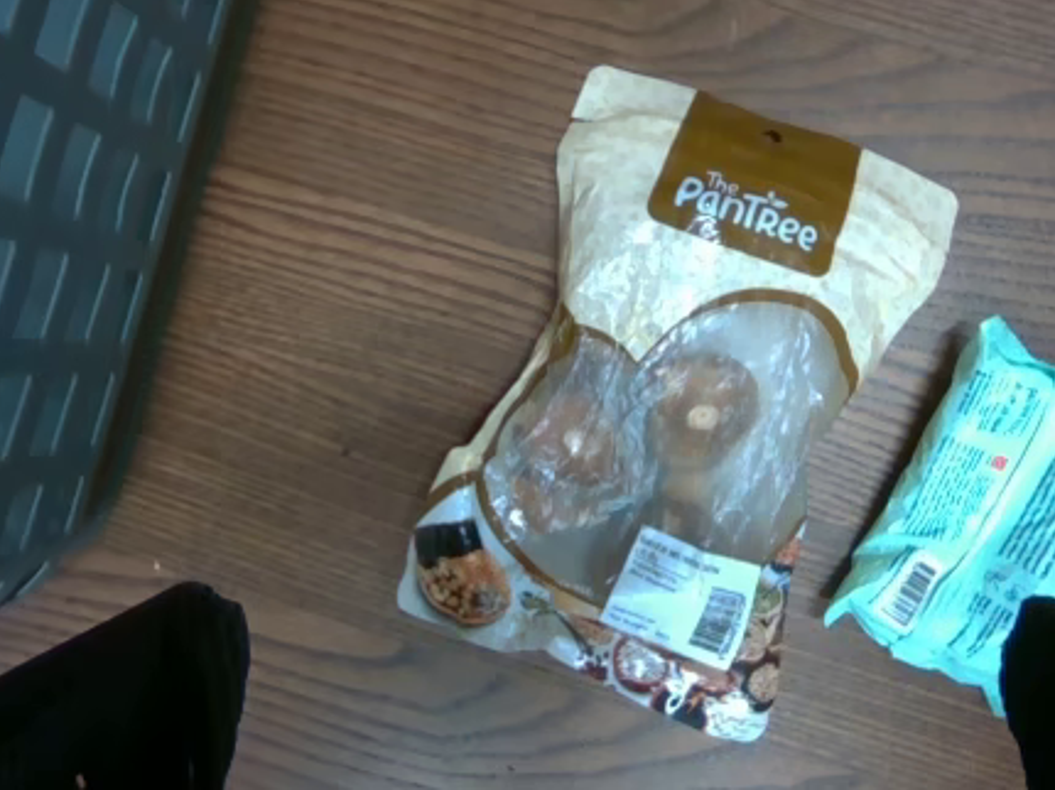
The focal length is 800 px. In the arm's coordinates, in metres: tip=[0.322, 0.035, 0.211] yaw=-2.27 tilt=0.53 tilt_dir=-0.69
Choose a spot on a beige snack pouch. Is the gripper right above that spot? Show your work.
Beige snack pouch: at (604, 548)
Where the gripper would land: (615, 486)
Error right in the picture ~ -0.004 m
Error up in the picture ~ -0.022 m
Picture right, in the arm's axes = (cos(yaw), sin(yaw)) = (cos(-2.27), sin(-2.27)) = (-0.644, -0.765)
Picture up, in the arm's axes = (-sin(yaw), cos(yaw)) = (0.765, -0.644)
Move = error right * picture right + error up * picture up = -0.004 * (-0.644, -0.765) + (-0.022) * (0.765, -0.644) = (-0.014, 0.017) m
Target = tip + move = (0.322, 0.035) + (-0.014, 0.017) = (0.308, 0.052) m
Length of the move = sqrt((-0.014)**2 + 0.017**2) = 0.022 m
Lined up (within 0.02 m)? 0.022 >= 0.02, so no
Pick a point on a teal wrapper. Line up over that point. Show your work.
Teal wrapper: at (1041, 442)
Where the gripper would land: (615, 486)
Error right in the picture ~ 0.151 m
Error up in the picture ~ 0.017 m
Picture right, in the arm's axes = (cos(yaw), sin(yaw)) = (cos(-2.27), sin(-2.27)) = (-0.644, -0.765)
Picture up, in the arm's axes = (-sin(yaw), cos(yaw)) = (0.765, -0.644)
Move = error right * picture right + error up * picture up = 0.151 * (-0.644, -0.765) + 0.017 * (0.765, -0.644) = (-0.084, -0.126) m
Target = tip + move = (0.322, 0.035) + (-0.084, -0.126) = (0.238, -0.091) m
Length of the move = sqrt((-0.084)**2 + (-0.126)**2) = 0.151 m
Lined up to begin with (within 0.02 m)? 0.151 >= 0.02, so no
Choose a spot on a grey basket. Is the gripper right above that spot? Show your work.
Grey basket: at (33, 33)
Where the gripper would land: (615, 486)
Error right in the picture ~ -0.143 m
Error up in the picture ~ 0.115 m
Picture right, in the arm's axes = (cos(yaw), sin(yaw)) = (cos(-2.27), sin(-2.27)) = (-0.644, -0.765)
Picture up, in the arm's axes = (-sin(yaw), cos(yaw)) = (0.765, -0.644)
Move = error right * picture right + error up * picture up = -0.143 * (-0.644, -0.765) + 0.115 * (0.765, -0.644) = (0.180, 0.035) m
Target = tip + move = (0.322, 0.035) + (0.180, 0.035) = (0.502, 0.070) m
Length of the move = sqrt(0.180**2 + 0.035**2) = 0.183 m
Lined up (within 0.02 m)? 0.183 >= 0.02, so no
